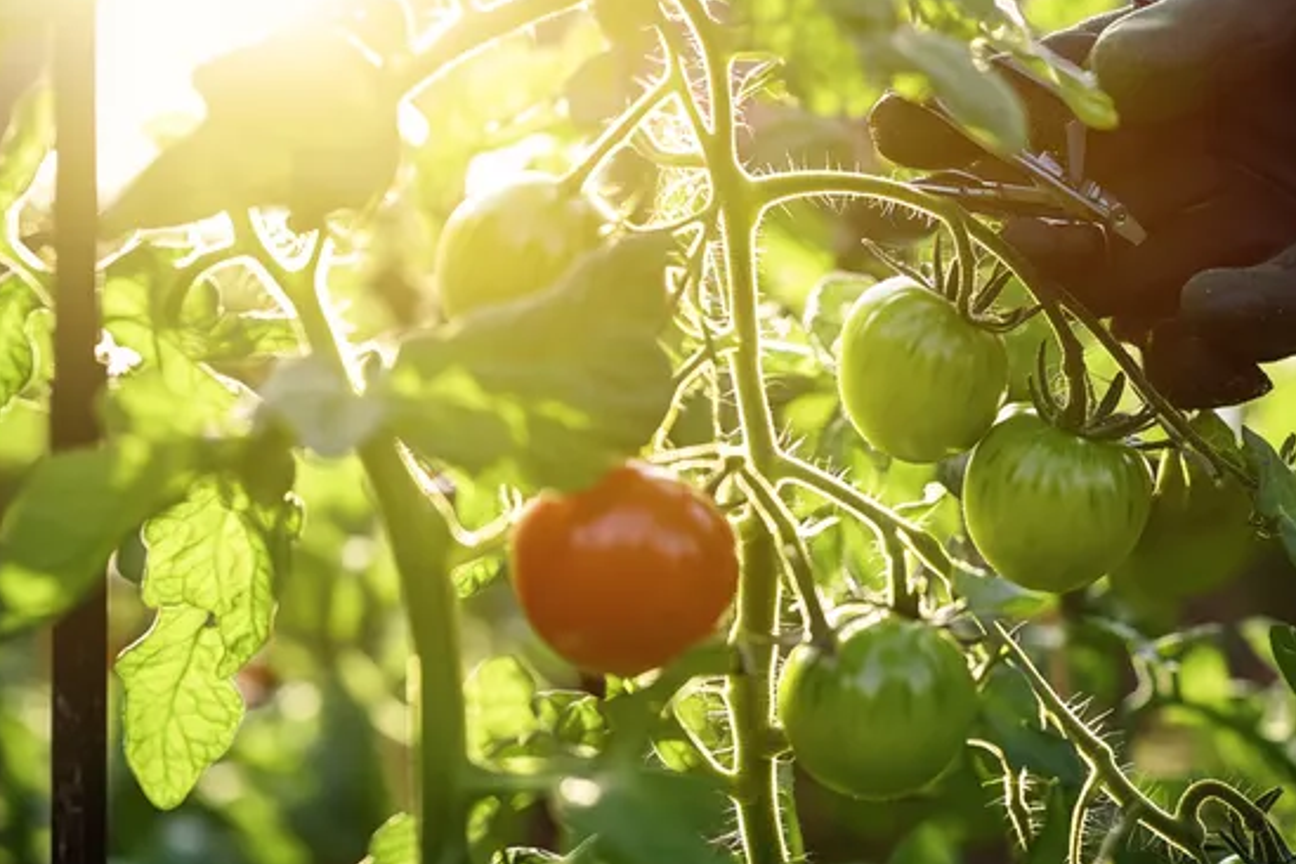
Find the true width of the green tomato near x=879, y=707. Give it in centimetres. 5.5
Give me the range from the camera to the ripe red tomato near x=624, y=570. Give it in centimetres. 77.3
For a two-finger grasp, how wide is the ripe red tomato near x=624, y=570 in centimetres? 6.1
